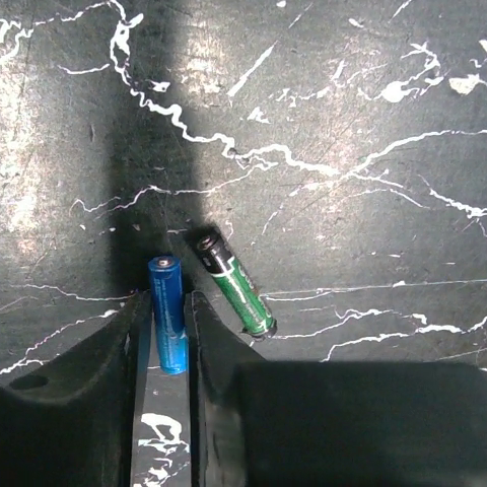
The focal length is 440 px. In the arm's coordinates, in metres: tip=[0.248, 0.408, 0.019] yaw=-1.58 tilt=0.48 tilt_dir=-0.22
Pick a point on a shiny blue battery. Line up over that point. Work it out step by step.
Shiny blue battery: at (164, 266)
Spot straight below the gripper: (165, 299)
Offset right in the image ~ 0.000 m
Offset up in the image ~ 0.015 m
Image right, in the arm's axes = (cos(yaw), sin(yaw)) = (cos(-1.58), sin(-1.58)) = (-0.009, -1.000)
Image up, in the arm's axes = (-sin(yaw), cos(yaw)) = (1.000, -0.009)
Move = offset right * image right + offset up * image up = 0.000 * (-0.009, -1.000) + 0.015 * (1.000, -0.009) = (0.015, 0.000) m
Target = tip + move = (0.248, 0.408) + (0.015, 0.000) = (0.263, 0.408) m
Length of the move = sqrt(0.015**2 + 0.000**2) = 0.015 m
Lined up before moving (within 0.02 m)? 0.015 < 0.02, so yes
